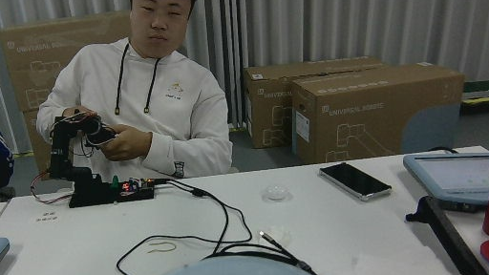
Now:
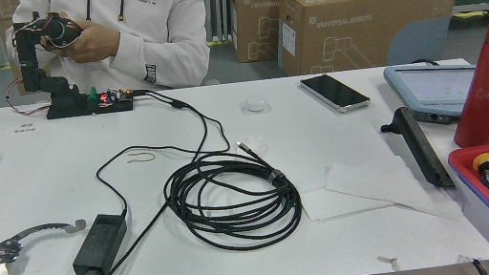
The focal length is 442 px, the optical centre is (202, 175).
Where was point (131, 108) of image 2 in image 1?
[152, 196]
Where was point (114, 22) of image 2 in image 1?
[140, 112]
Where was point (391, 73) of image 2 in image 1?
[410, 161]
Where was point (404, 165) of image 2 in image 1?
[434, 257]
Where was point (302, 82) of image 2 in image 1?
[321, 170]
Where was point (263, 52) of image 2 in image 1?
[277, 139]
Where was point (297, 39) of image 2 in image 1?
[311, 126]
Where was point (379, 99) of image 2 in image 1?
[401, 187]
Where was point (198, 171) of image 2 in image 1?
hidden
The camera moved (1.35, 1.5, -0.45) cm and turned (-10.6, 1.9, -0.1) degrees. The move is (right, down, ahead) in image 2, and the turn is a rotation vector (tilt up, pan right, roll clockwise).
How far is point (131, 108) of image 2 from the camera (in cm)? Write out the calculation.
In image 1: (152, 196)
Lens distortion: small
With the camera's turn undone = (152, 196) rotated by (10.6, -1.9, 0.1) degrees = (137, 114)
Disparity in x = 137 - 131 = 6 px, too small to triangulate
Depth by eye ~ 101.6 cm
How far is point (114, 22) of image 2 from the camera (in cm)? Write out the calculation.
In image 1: (140, 112)
Lens distortion: small
With the camera's turn undone = (140, 112) rotated by (10.6, -1.9, 0.1) degrees = (122, 25)
Disparity in x = 122 - 114 = 8 px, too small to triangulate
Depth by eye ~ 124.8 cm
